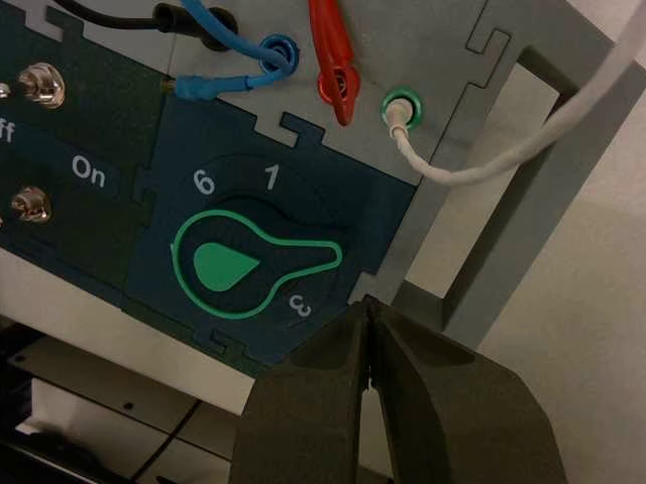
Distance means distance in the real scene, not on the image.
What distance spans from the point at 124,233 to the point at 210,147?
0.194ft

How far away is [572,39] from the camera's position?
0.394ft

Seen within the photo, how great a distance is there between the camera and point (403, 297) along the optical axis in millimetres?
172

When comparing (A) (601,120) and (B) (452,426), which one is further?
(A) (601,120)

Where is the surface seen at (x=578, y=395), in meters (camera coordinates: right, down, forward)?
(0.151, 0.091, 0.245)

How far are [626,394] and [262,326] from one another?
0.214m

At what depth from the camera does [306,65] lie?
144 millimetres

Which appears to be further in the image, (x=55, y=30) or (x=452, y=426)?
(x=55, y=30)

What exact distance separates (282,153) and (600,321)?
19.7 cm

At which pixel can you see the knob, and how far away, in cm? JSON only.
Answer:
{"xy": [231, 264], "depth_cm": 15.3}

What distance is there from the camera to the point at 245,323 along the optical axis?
0.186m

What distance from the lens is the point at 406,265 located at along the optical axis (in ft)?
0.518

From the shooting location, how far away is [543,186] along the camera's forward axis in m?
0.135

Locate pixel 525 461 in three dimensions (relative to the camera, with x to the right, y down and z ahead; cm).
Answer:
(3.3, 3.6, 6.8)

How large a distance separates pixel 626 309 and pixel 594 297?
1.8 centimetres

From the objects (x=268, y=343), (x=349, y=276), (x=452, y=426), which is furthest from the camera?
(x=268, y=343)

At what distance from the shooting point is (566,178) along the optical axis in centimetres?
13.3

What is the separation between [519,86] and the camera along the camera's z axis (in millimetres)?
198
